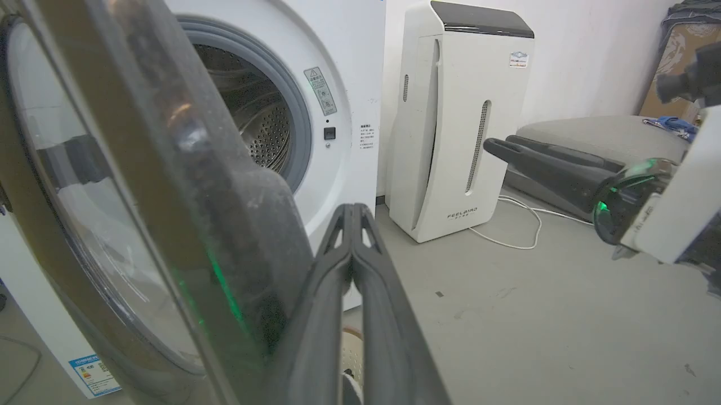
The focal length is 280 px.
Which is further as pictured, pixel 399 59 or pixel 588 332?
pixel 399 59

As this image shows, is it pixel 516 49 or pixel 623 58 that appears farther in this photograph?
pixel 623 58

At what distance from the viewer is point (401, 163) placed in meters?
0.981

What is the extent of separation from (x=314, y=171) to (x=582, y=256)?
3.337 ft

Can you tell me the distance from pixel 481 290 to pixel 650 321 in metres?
0.463

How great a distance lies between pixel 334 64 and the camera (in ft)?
1.439

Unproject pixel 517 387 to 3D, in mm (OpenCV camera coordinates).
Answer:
(341, 404, 562)

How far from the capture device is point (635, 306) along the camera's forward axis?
0.753 metres

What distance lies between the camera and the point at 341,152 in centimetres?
52.4

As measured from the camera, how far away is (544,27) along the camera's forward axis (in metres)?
1.110

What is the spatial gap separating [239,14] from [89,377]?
0.685 m

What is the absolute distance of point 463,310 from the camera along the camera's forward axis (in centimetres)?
74.2

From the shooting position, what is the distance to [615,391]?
0.549 meters

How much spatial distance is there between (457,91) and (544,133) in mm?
605

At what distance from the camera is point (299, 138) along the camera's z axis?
478mm

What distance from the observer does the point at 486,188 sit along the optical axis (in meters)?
0.995

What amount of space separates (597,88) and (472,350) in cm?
161.8

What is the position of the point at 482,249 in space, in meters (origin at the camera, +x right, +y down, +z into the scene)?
(0.450, 0.191, 0.982)

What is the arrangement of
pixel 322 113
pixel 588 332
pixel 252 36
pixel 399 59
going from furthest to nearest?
pixel 399 59 → pixel 588 332 → pixel 322 113 → pixel 252 36

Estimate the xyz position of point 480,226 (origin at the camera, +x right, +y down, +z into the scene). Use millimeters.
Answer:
(501, 121, 1111)

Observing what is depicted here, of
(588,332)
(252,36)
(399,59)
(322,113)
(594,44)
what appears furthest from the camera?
(594,44)

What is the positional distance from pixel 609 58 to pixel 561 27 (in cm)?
49.2

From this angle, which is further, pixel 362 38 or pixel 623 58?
pixel 623 58
